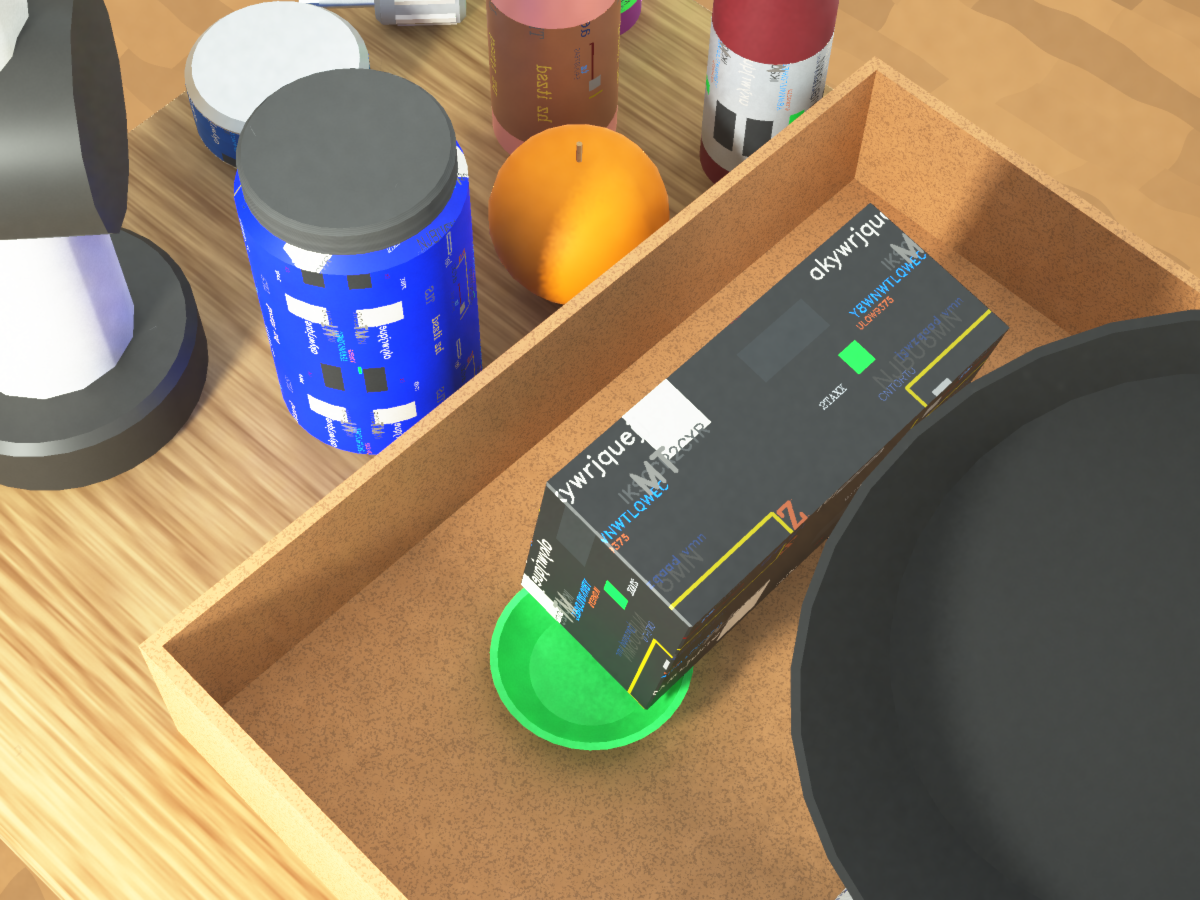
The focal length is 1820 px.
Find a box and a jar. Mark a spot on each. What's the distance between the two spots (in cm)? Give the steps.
Box: at (751, 452), depth ~ 62.4 cm
Jar: at (360, 252), depth ~ 65.0 cm
Gap across the image ~ 15.5 cm
Depth gap = 65.0 - 62.4 = 2.6 cm
Total distance = sqrt(gap across the image**2 + depth gap**2) = sqrt(15.5**2 + 2.6**2) = 15.7 cm
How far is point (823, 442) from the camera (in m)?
0.63
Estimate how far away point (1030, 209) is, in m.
0.77
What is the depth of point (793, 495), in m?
0.62
